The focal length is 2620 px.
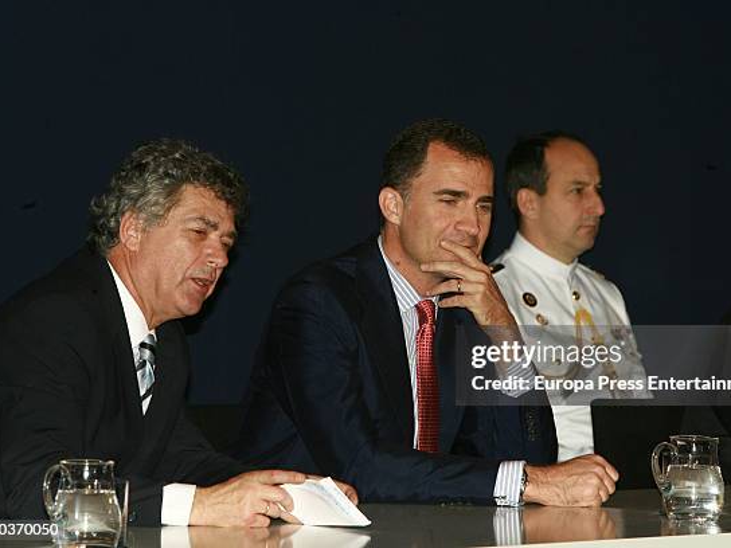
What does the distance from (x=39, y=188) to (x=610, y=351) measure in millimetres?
2145

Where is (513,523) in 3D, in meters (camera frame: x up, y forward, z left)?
(-0.44, 4.56, -0.26)

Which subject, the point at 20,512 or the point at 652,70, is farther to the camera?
the point at 652,70

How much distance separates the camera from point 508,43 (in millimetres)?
9216

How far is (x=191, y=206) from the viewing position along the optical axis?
5604 mm

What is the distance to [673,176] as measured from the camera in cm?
988

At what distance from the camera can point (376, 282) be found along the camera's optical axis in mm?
6301

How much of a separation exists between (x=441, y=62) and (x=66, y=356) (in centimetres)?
412

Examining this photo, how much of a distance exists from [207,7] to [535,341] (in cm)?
146

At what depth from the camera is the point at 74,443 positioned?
4785 mm

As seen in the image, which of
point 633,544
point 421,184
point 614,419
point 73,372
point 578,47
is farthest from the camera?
point 578,47

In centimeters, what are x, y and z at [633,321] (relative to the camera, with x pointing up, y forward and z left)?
(-17, 958, -98)

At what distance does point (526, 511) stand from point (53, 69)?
9.51ft

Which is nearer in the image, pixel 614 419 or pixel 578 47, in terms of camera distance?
pixel 614 419

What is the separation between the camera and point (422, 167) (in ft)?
21.5

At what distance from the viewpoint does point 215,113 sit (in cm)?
791

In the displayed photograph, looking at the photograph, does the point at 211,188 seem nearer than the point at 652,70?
Yes

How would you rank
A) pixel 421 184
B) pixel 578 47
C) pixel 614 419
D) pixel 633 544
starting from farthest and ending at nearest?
pixel 578 47, pixel 614 419, pixel 421 184, pixel 633 544

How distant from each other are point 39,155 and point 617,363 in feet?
7.11

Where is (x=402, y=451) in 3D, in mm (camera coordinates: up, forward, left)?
(-372, 5457, -77)

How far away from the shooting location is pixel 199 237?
5.62 meters

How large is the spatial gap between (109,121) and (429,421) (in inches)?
70.5

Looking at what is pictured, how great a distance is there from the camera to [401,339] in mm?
6207
